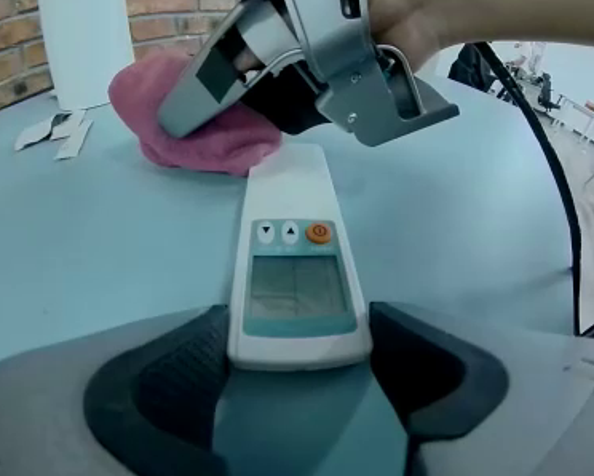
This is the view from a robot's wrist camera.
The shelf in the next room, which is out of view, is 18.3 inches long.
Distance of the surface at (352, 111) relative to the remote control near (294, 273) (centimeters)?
8.5
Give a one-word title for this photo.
Teamwork
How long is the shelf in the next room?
18.3 inches
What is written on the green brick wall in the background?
The brick wall is reddish-brown, with no visible writing.
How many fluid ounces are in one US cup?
There are 8 US fluid ounces in one US cup.
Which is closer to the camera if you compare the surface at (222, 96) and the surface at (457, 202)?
surface at (222, 96)
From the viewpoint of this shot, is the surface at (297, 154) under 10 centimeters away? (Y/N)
N
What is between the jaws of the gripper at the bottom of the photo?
a white handheld device with a screen
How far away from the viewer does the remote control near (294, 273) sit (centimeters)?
10.2
